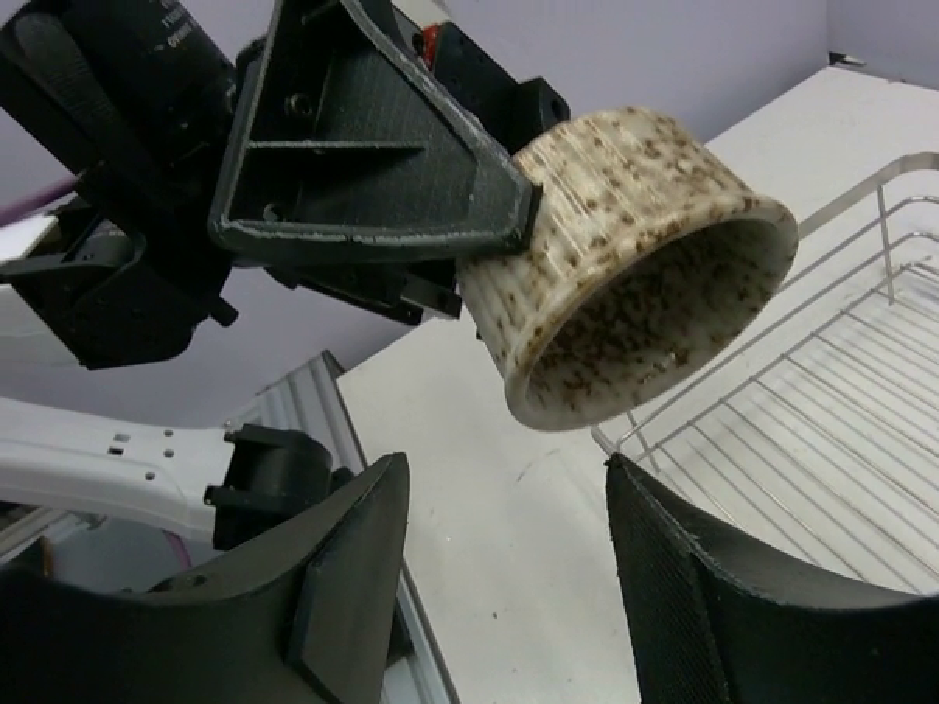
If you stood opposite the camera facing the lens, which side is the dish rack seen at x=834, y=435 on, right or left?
Left
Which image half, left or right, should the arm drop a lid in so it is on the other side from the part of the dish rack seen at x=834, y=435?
Left
